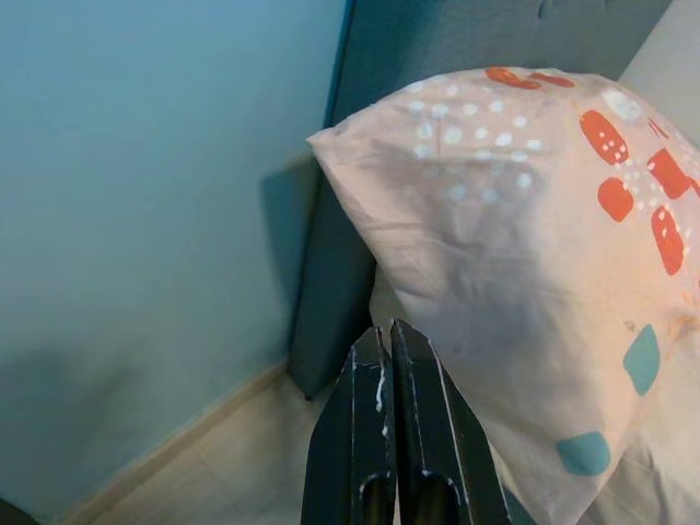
Prompt: From where this photo was taken, how far away is the spot at (343, 178)?
Response: 37.1 centimetres.

Prompt: Which is closer to the camera if you compare the spot at (19, 196) and the spot at (456, 248)?
Response: The spot at (19, 196).

Prompt: Work out how far the spot at (630, 310) is from the camera's viewpoint.
Response: 37.0 centimetres.

Prompt: Which of the spot at (83, 224) or the spot at (382, 483) is the shorter distance from the camera?
Response: The spot at (382, 483).

Prompt: Find the distance between the spot at (508, 185) and the camera.
Response: 36.6 centimetres.

Prompt: How far does the spot at (19, 196) sit from the spot at (343, 178)?
Response: 22.7 centimetres.

